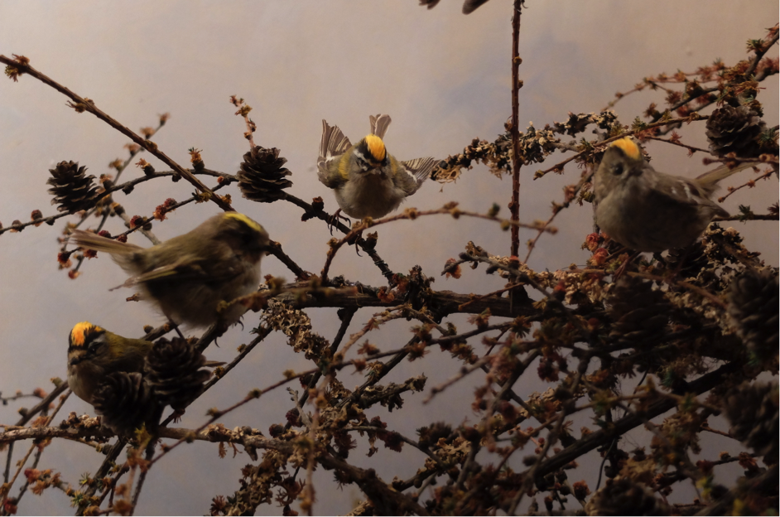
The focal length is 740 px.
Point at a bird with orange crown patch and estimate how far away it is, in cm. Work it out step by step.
Position in the image: (653, 200)
Endpoints: (594, 188), (728, 215)
Apparent size = sqrt((728 - 594)^2 + (215 - 188)^2) = 137 px
Real size ≈ 6.3 cm
Distance = focal length * real size / apparent size = 740 * 6.3 / 137 = 34.0 cm
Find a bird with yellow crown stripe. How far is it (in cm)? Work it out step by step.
Position in the image: (193, 268)
Endpoints: (75, 244), (259, 267)
Apparent size = sqrt((259 - 75)^2 + (267 - 244)^2) = 185 px
Real size ≈ 8.8 cm
Distance = focal length * real size / apparent size = 740 * 8.8 / 185 = 35.2 cm
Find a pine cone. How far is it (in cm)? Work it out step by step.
Position in the image: (175, 372)
Endpoints: (167, 340), (183, 410)
Apparent size = sqrt((183 - 167)^2 + (410 - 340)^2) = 72 px
Real size ≈ 3.0 cm
Distance = focal length * real size / apparent size = 740 * 3.0 / 72 = 30.8 cm
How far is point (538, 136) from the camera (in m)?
0.464
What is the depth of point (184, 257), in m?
0.350
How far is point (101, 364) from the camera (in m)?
0.384
